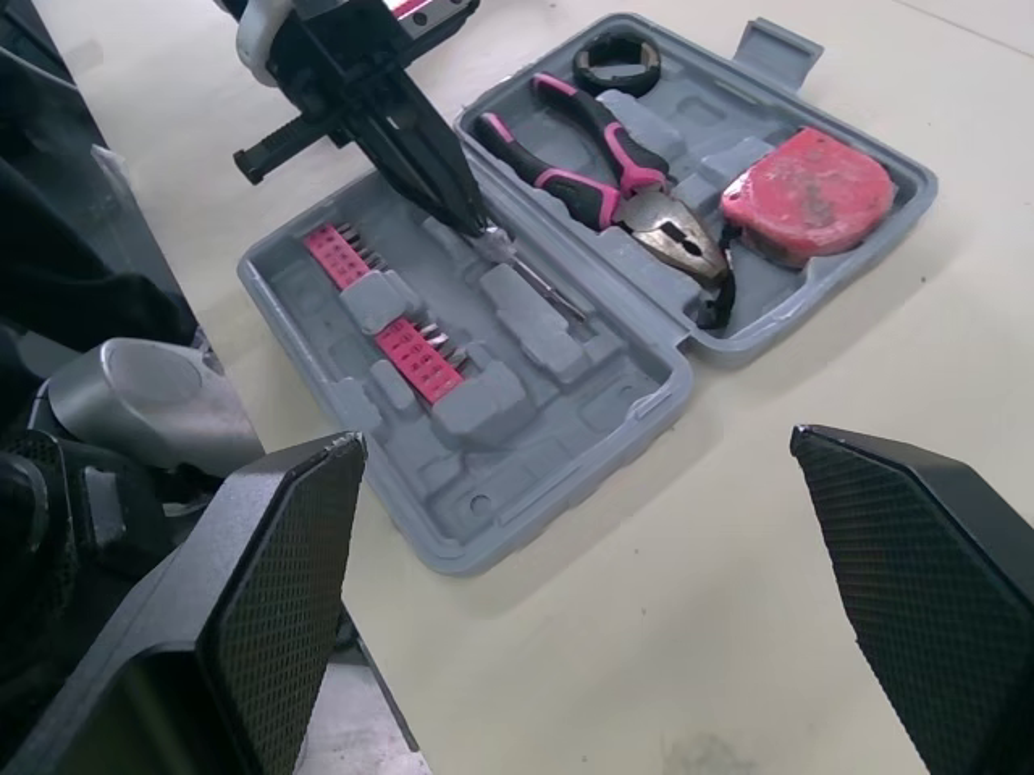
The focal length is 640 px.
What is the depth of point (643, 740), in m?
0.20
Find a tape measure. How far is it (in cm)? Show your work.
Location: (803, 175)
Edges: (753, 247), (865, 155)
Apparent size = √((865 − 753)² + (247 − 155)²) = 145 px
True size ≈ 5.9 cm
Depth = focal length × true size / apparent size = 640 × 5.9 / 145 = 26.0 cm
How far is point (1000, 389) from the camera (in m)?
0.23
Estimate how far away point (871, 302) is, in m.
0.26
